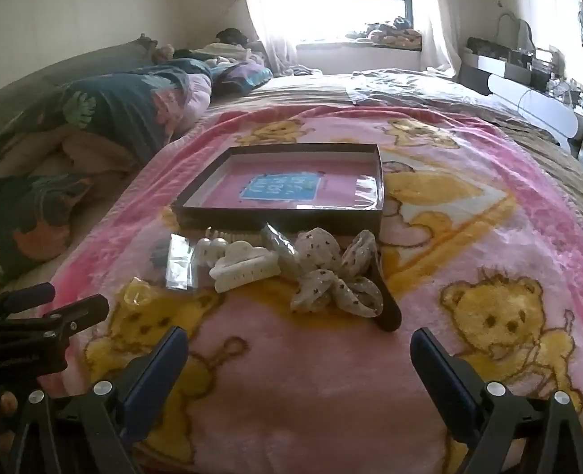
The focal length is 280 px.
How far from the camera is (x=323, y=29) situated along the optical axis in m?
2.353

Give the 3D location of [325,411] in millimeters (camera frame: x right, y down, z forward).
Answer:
(26, 135, 182)

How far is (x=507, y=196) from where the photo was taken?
1.210 ft

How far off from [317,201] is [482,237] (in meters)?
0.246

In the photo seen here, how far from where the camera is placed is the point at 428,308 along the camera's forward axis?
0.782ft

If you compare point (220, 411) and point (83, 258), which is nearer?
point (220, 411)

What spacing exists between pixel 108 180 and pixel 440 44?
2914 millimetres

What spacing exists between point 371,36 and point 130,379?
3.134 m

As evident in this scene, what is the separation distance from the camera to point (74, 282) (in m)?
0.337

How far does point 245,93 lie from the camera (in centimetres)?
126.6

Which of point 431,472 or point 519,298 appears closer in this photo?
point 431,472

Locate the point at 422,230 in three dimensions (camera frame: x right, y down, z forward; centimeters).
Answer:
(17.2, -1.0, 33.3)

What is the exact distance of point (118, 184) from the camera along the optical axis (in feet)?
2.123

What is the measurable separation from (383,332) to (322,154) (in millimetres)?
375

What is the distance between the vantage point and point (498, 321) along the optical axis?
0.678ft

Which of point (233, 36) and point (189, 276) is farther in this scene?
point (233, 36)

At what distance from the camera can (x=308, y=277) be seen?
0.831 feet

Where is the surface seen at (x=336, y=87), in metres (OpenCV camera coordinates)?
(0.206, -0.712, 1.155)

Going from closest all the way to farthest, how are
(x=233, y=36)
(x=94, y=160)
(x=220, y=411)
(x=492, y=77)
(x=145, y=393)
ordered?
1. (x=145, y=393)
2. (x=220, y=411)
3. (x=94, y=160)
4. (x=492, y=77)
5. (x=233, y=36)

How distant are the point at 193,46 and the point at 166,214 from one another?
2.847m

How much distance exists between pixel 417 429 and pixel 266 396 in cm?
12.5

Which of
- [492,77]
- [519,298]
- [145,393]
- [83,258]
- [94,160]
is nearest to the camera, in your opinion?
[145,393]

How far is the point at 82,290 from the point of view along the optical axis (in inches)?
12.97
